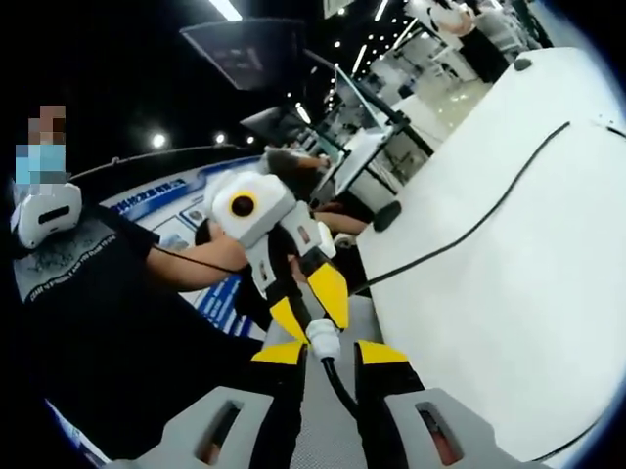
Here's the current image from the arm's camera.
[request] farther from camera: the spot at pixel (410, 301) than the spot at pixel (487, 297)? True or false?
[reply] true
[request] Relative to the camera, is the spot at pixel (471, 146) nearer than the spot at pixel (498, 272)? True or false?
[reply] false
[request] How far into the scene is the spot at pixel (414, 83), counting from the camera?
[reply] 367.6 cm
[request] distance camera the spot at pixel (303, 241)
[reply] 18.6 cm
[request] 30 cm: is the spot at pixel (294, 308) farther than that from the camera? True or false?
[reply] false
